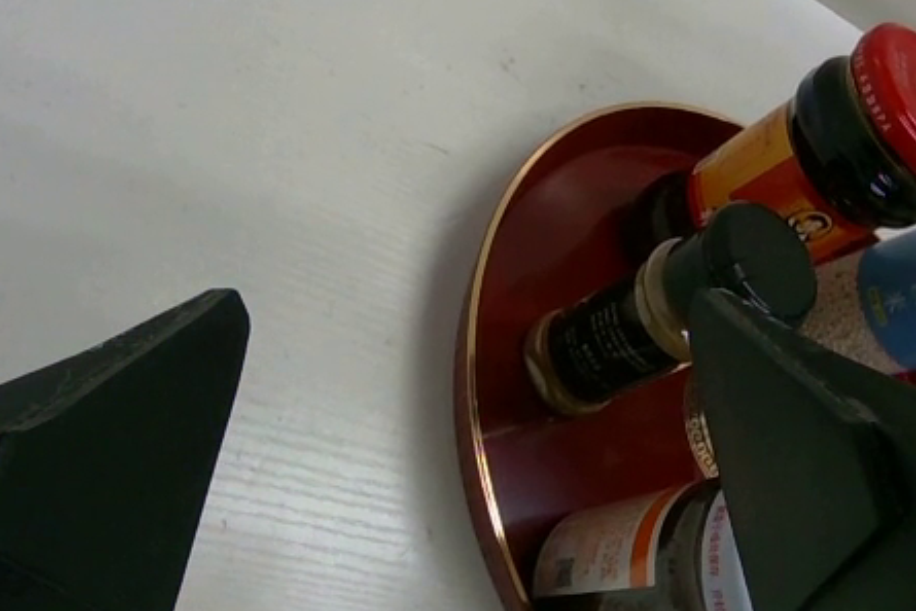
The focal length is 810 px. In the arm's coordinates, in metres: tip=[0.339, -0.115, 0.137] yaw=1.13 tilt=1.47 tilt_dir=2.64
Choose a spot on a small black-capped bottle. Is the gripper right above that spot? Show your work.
Small black-capped bottle: pixel (612, 342)
Spot straight below the gripper: (251, 465)
Gap right in the image ≈ 0.097 m
Gap up in the image ≈ 0.041 m
Image right, in the arm's axes = (cos(yaw), sin(yaw)) = (cos(1.13), sin(1.13)) = (0.427, 0.904)
Image up, in the arm's axes = (-sin(yaw), cos(yaw)) = (-0.904, 0.427)
Move = gap right * image right + gap up * image up = 0.097 * (0.427, 0.904) + 0.041 * (-0.904, 0.427) = (0.004, 0.105) m
New position = tip + move = (0.339, -0.115) + (0.004, 0.105) = (0.343, -0.010) m
Distance to move = sqrt(0.004^2 + 0.105^2) = 0.105 m
Lined up (within 0.02 m)? 0.105 >= 0.02, so no
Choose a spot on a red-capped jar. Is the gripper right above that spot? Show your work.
Red-capped jar: pixel (882, 134)
Spot straight below the gripper: (251, 465)
Gap right in the image ≈ 0.145 m
Gap up in the image ≈ 0.094 m
Image right, in the arm's axes = (cos(yaw), sin(yaw)) = (cos(1.13), sin(1.13)) = (0.427, 0.904)
Image up, in the arm's axes = (-sin(yaw), cos(yaw)) = (-0.904, 0.427)
Move = gap right * image right + gap up * image up = 0.145 * (0.427, 0.904) + 0.094 * (-0.904, 0.427) = (-0.023, 0.171) m
New position = tip + move = (0.339, -0.115) + (-0.023, 0.171) = (0.316, 0.056) m
Distance to move = sqrt((-0.023)^2 + 0.171^2) = 0.173 m
Lined up (within 0.02 m)? 0.173 >= 0.02, so no
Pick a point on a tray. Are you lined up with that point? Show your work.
Tray: pixel (538, 465)
Spot straight below the gripper: (251, 465)
Gap right in the image ≈ 0.100 m
Gap up in the image ≈ 0.013 m
Image right, in the arm's axes = (cos(yaw), sin(yaw)) = (cos(1.13), sin(1.13)) = (0.427, 0.904)
Image up, in the arm's axes = (-sin(yaw), cos(yaw)) = (-0.904, 0.427)
Move = gap right * image right + gap up * image up = 0.100 * (0.427, 0.904) + 0.013 * (-0.904, 0.427) = (0.031, 0.096) m
New position = tip + move = (0.339, -0.115) + (0.031, 0.096) = (0.370, -0.019) m
Distance to move = sqrt(0.031^2 + 0.096^2) = 0.101 m
Lined up (within 0.02 m)? 0.101 >= 0.02, so no
